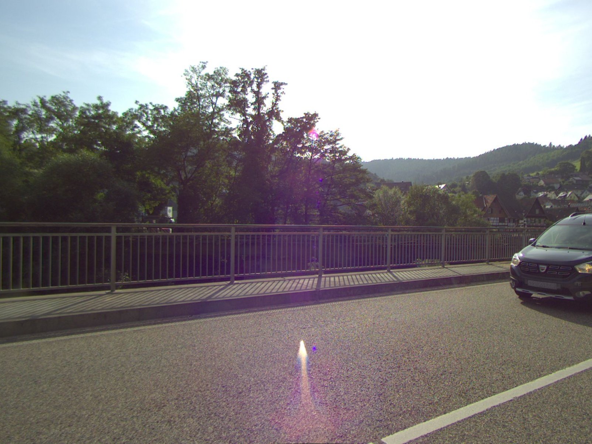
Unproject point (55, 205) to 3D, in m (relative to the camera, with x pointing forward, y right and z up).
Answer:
(26.24, -16.62, 1.09)

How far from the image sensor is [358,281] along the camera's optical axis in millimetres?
7944

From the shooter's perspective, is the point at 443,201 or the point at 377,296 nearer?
the point at 377,296

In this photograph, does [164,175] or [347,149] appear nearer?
[164,175]

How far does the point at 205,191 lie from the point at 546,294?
35.3 meters

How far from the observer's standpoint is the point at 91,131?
3592cm

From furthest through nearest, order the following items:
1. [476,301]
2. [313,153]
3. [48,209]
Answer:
1. [313,153]
2. [48,209]
3. [476,301]

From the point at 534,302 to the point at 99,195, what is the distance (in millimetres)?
30882

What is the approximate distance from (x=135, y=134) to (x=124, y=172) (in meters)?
4.46

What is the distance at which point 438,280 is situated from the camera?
8919 mm

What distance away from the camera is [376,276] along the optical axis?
336 inches

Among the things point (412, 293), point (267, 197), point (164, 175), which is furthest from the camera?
point (267, 197)

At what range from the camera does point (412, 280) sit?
335 inches

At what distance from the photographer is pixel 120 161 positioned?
34.9 m

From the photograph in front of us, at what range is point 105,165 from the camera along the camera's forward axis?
2784cm

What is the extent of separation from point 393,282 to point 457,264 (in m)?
3.99

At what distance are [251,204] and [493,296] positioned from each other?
113 ft

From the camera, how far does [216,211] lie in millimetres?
36245

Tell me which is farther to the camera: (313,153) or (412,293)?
(313,153)

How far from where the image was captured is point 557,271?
23.9 ft

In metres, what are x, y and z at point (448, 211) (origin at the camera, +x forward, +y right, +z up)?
(60.73, 25.96, 1.77)

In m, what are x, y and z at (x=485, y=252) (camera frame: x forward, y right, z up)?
(12.34, 6.60, -1.02)

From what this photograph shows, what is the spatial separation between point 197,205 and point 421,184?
44.5m
